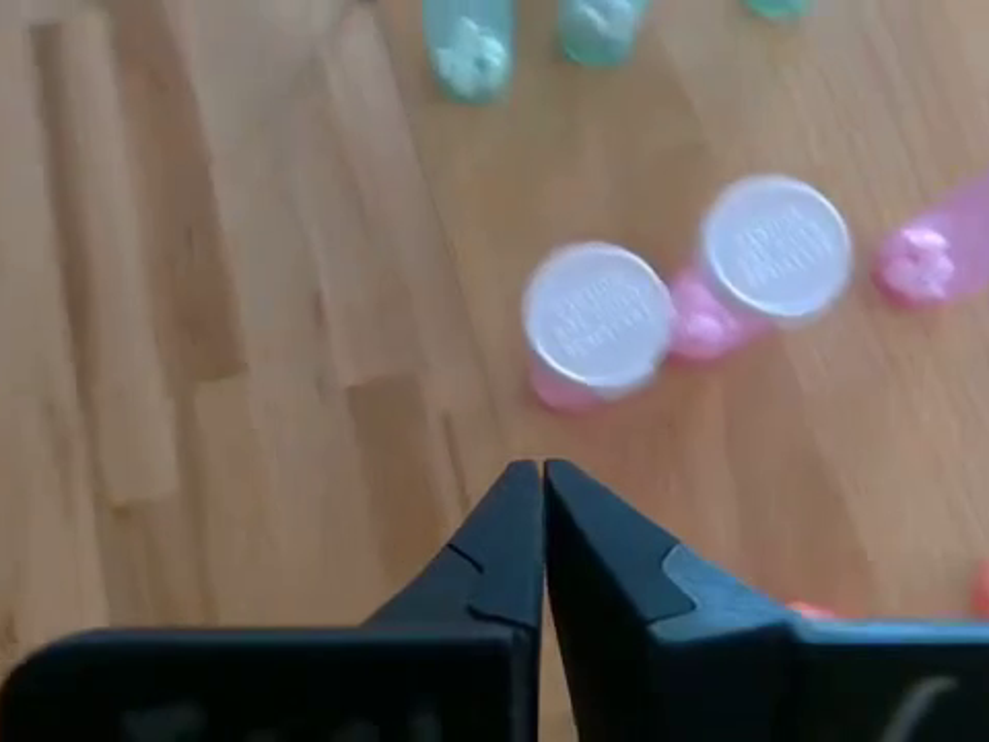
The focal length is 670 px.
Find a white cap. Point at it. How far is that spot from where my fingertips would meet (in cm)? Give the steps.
Where the fingertips would meet: at (550, 486), depth ≈ 10.9 cm
White cap: at (598, 306), depth ≈ 12.0 cm
Ahead = object depth - fingertip depth = 12.0 - 10.9 = 1.1 cm
Right of the fingertips ≈ 1.0 cm
Down from the fingertips ≈ -3.0 cm
Total distance = sqrt(ahead^2 + right^2 + down^2) = sqrt(1.1^2 + 1.0^2 + (-3.0)^2) = 3.3 cm
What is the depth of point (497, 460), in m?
0.325
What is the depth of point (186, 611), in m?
0.316
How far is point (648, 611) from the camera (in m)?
0.061
